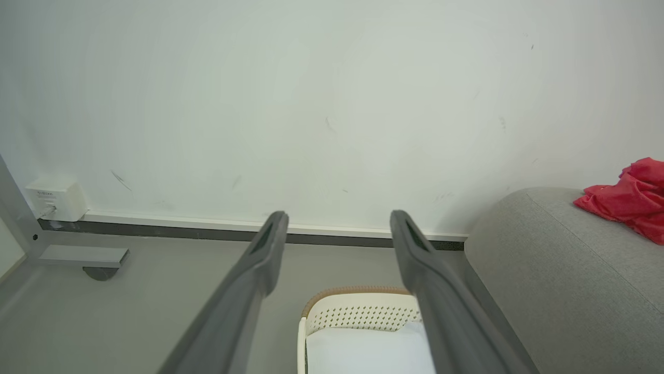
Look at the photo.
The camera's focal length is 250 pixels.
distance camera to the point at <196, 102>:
52.8 centimetres
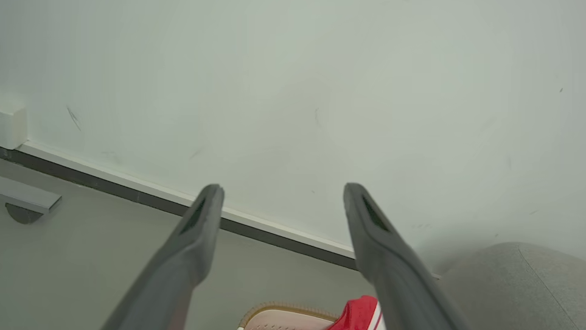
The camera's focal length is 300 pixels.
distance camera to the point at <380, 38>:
53.4 centimetres
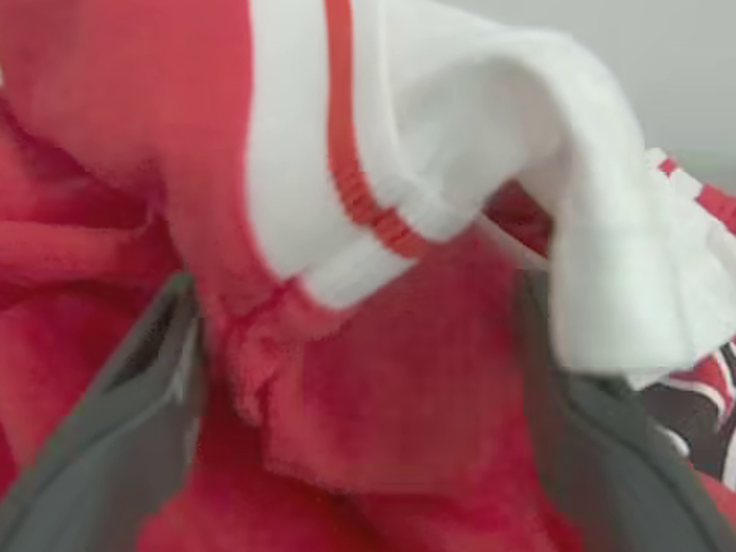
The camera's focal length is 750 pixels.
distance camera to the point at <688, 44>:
55.2 centimetres
